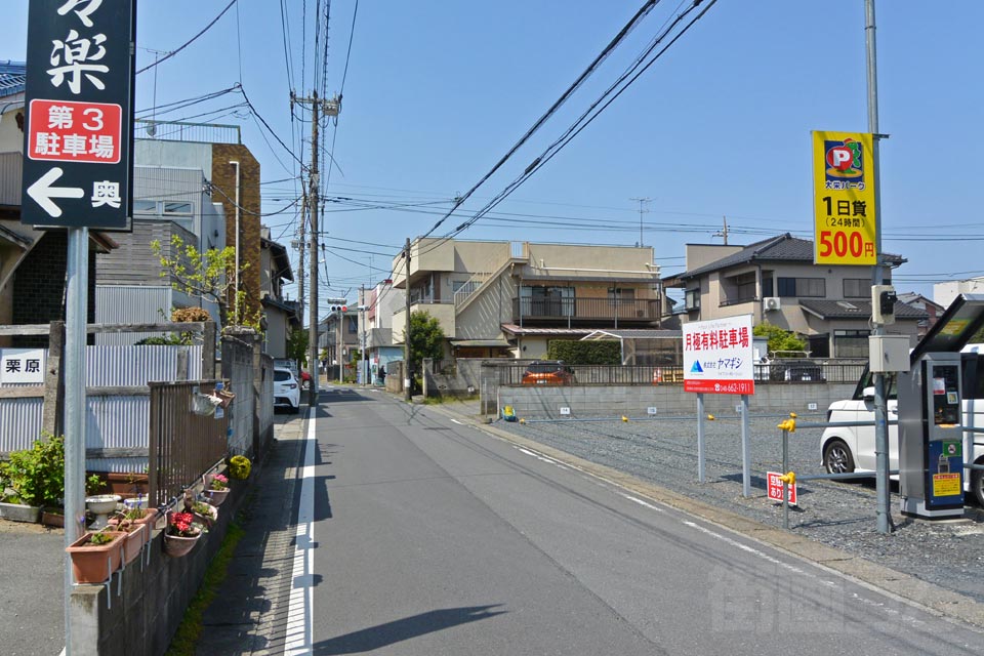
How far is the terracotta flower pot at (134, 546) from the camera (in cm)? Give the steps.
Opposite edges: (142, 523), (124, 565)
Physical size: about 25.4 cm
Size in the image = sqrt((142 - 124)^2 + (565 - 523)^2) = 46 px
Focal length: about 770 px
Distance from the camera = focal length * physical size / size in the image = 770 * 25.4 / 46 = 425.2 cm
